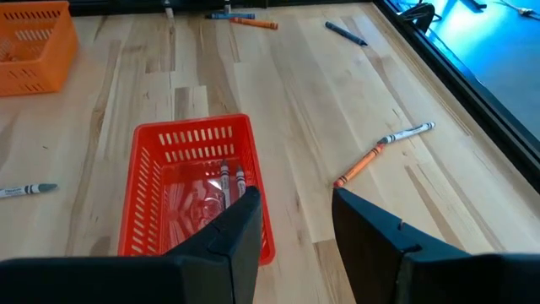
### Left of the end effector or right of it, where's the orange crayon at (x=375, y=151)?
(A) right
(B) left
A

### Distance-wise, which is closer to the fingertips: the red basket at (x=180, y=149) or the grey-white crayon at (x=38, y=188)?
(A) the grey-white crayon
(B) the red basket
B

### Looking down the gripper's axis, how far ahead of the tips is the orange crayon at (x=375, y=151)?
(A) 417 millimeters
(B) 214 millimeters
B

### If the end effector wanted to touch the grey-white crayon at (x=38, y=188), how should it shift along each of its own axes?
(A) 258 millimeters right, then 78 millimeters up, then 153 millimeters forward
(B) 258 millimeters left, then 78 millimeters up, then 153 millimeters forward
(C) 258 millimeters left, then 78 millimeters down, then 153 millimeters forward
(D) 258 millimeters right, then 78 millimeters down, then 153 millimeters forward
C

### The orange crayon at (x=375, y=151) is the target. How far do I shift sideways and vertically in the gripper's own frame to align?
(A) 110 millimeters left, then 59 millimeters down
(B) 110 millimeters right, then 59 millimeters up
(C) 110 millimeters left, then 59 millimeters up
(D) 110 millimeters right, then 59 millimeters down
D

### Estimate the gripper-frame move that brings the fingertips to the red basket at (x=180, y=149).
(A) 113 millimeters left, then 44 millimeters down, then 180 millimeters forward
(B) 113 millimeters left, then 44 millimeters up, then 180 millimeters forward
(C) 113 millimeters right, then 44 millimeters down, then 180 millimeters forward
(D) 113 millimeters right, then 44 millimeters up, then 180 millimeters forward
A

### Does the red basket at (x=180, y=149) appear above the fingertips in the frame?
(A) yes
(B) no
A

